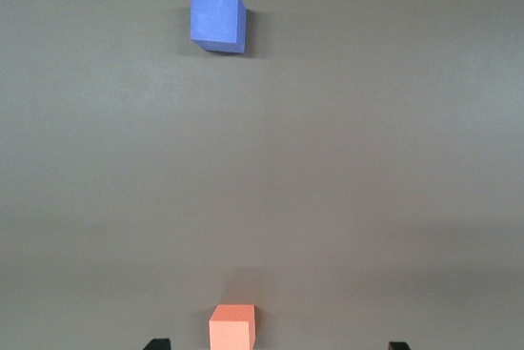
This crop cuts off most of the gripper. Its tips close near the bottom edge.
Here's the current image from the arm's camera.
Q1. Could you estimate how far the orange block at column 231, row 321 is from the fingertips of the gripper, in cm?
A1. roughly 41.7 cm

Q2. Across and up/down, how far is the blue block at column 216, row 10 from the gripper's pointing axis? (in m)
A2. The in-plane displacement from the gripper axis to the blue block at column 216, row 10 amounts to 0.100 m to the left and 0.281 m up.

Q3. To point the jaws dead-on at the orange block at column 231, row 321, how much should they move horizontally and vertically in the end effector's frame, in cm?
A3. Go 9.9 cm to the left and 14.7 cm down.

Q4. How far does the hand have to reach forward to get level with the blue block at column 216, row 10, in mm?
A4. 333 mm in the pointing direction.

